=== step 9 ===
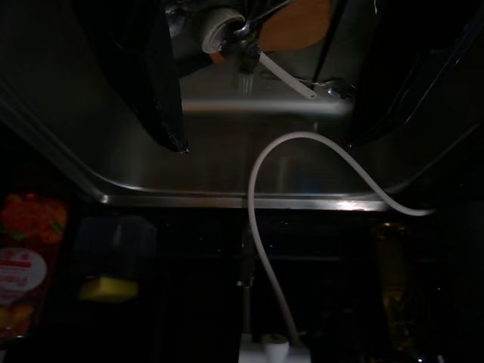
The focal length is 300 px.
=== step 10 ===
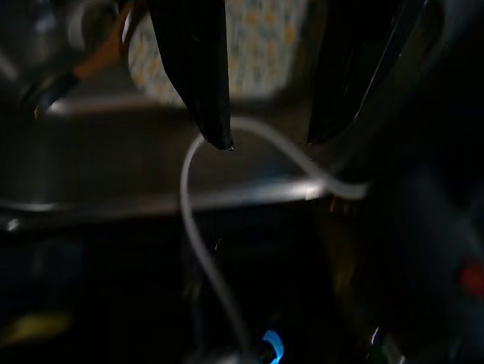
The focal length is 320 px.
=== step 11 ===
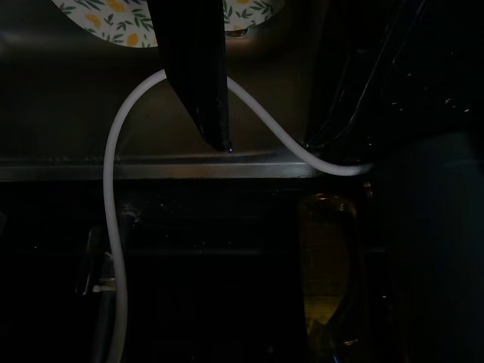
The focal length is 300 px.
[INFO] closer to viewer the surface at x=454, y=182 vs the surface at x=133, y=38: the surface at x=454, y=182
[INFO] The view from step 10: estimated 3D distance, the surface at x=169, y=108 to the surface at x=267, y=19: 0.197 m
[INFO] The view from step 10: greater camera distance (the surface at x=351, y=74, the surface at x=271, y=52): the surface at x=271, y=52
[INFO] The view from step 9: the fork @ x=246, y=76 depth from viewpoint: 0.508 m
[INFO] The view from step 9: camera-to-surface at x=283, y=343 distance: 0.335 m
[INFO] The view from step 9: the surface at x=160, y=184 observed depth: 0.512 m
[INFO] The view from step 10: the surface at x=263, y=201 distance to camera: 0.506 m
